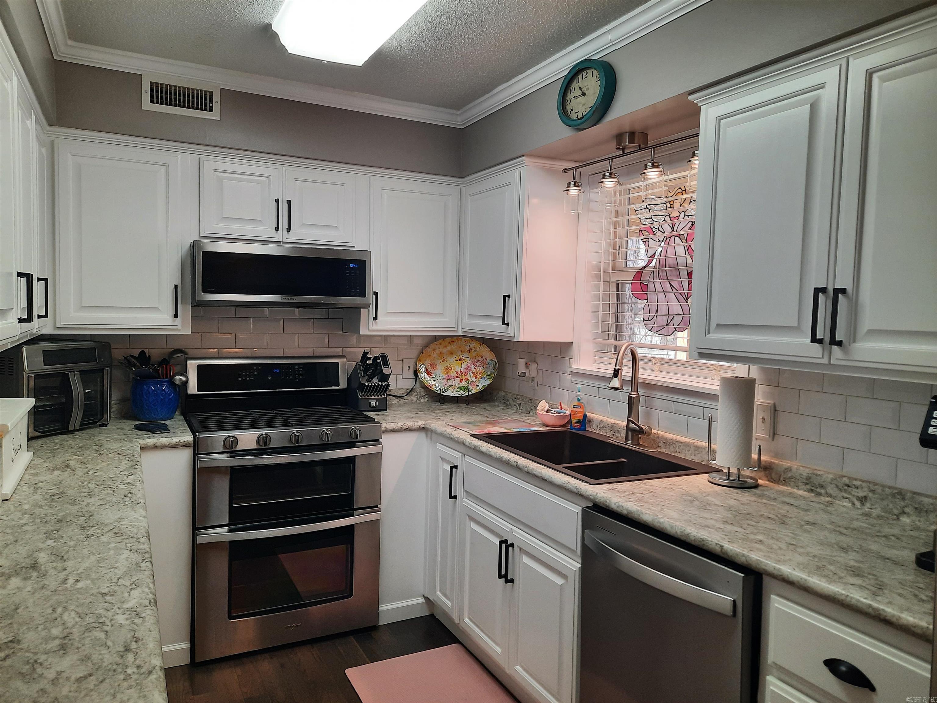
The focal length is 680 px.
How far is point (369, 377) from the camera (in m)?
3.329
